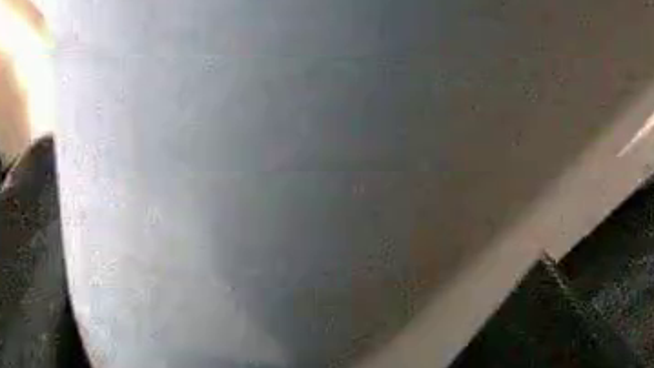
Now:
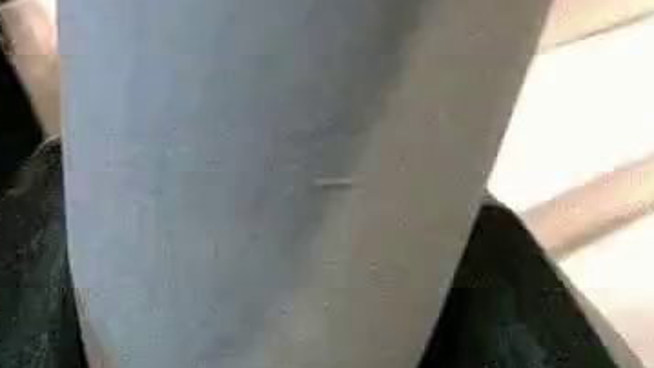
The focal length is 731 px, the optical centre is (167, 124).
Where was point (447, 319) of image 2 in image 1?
on the gripper
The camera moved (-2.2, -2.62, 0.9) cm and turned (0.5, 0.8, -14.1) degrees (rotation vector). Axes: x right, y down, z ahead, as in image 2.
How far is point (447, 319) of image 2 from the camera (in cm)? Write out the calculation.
Same point in image 1: it moves with the camera, so can't triangulate
Estimated depth: about 7.2 cm
